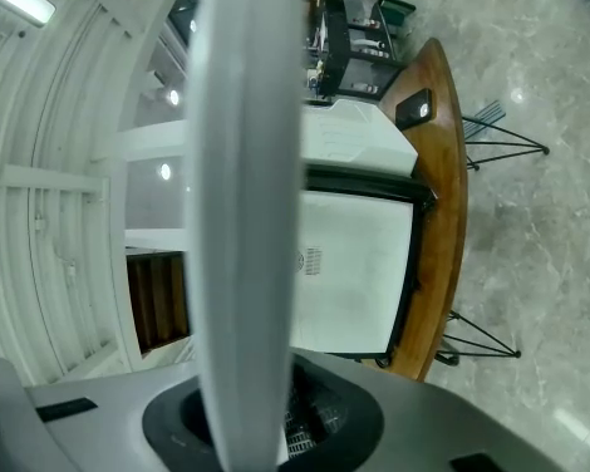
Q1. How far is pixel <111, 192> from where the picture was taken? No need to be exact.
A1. 46 in

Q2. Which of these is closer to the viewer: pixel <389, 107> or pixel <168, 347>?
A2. pixel <389, 107>

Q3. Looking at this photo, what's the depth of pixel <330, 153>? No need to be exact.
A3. 15 in

